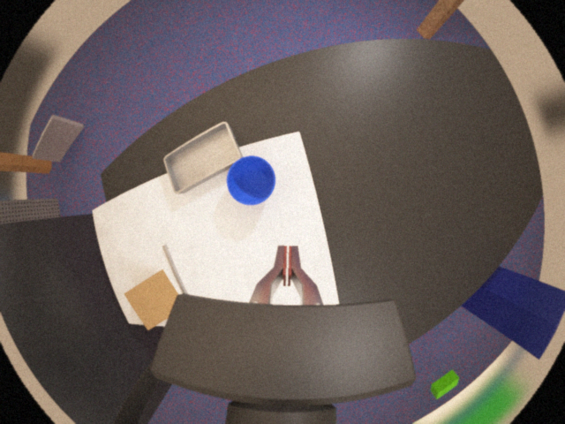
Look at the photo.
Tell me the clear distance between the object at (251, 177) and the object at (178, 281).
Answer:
8.3 inches.
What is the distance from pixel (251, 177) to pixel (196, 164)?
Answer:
4.9 inches.
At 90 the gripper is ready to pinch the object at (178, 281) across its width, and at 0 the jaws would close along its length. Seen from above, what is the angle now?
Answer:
69 deg.
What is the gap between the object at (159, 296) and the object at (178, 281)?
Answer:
0.5 inches.
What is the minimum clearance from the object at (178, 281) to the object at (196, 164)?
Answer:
4.9 inches.
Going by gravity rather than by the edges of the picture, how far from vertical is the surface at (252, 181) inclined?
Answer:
90 deg.
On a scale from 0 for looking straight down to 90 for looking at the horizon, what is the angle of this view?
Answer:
4 deg.
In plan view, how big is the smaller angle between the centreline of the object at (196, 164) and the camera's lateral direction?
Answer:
24 deg.
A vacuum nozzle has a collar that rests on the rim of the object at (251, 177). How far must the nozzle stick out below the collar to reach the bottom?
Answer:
1.7 inches.
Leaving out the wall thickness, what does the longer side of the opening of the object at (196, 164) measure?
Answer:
6.0 inches.
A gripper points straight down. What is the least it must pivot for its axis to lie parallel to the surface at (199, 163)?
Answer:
90 deg.
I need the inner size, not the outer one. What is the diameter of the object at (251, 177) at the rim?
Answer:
3.2 inches.
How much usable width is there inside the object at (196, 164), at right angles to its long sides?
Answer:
3.2 inches.
